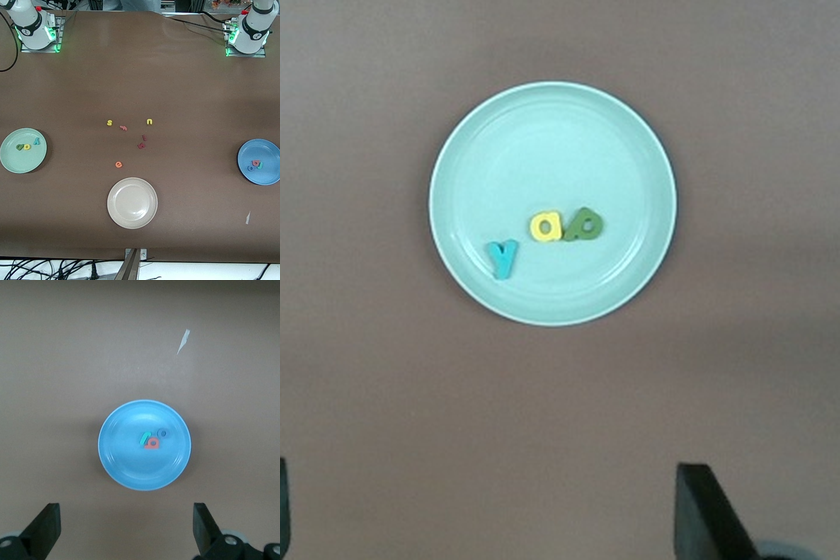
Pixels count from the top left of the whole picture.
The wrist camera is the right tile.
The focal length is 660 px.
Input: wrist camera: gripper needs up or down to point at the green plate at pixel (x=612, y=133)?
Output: Shift up.
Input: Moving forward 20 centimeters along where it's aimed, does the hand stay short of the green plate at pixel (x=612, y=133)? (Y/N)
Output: Y
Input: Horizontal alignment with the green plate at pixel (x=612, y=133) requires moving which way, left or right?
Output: Right, that's it.
